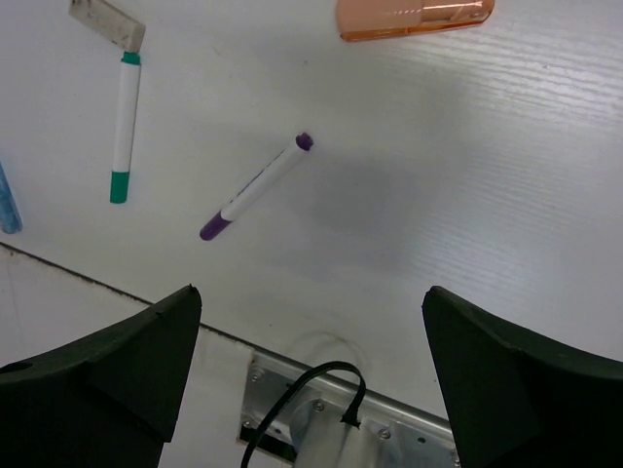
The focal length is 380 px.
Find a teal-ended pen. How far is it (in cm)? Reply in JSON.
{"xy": [130, 62], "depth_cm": 27.7}
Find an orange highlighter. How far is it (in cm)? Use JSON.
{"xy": [364, 19], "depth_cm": 21.6}
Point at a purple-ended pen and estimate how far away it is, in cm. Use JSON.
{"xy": [302, 145], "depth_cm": 26.0}
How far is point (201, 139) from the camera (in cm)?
28.8
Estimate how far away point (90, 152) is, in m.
0.325
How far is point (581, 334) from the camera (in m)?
0.255
